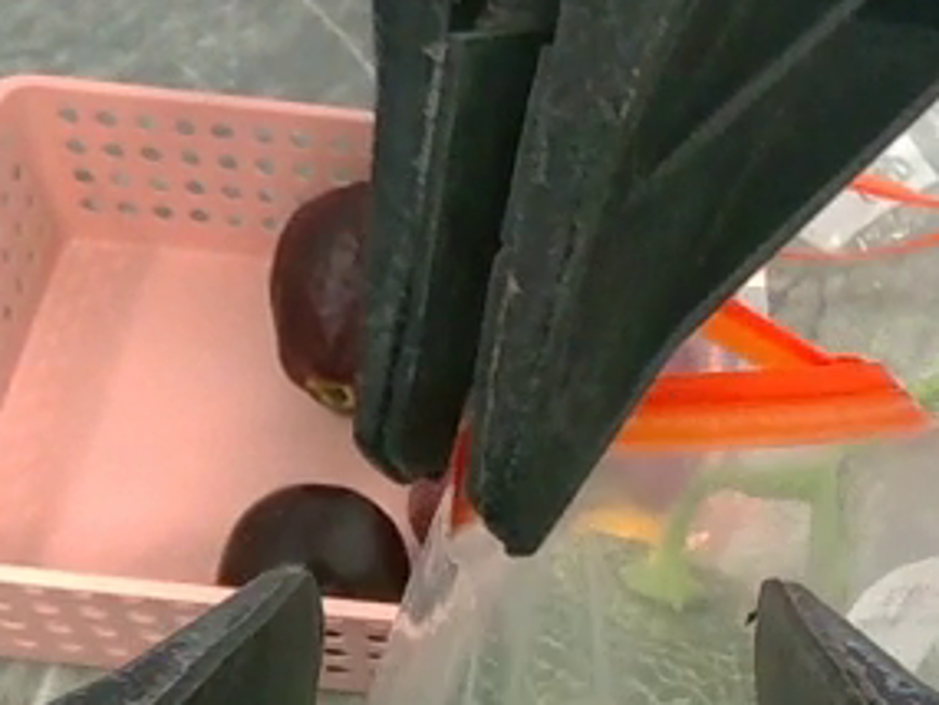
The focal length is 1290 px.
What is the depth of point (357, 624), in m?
0.383
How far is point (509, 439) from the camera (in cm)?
12.4
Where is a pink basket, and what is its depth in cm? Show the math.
Position in the image: (31, 495)
Endpoints: (76, 664), (135, 90)
Apparent span = sqrt((135 - 76)^2 + (664 - 90)^2) = 577 px
Physical span: about 21.5 cm
Distance = focal length * physical span / apparent span = 1290 * 21.5 / 577 = 48.1 cm
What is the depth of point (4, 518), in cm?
47.0
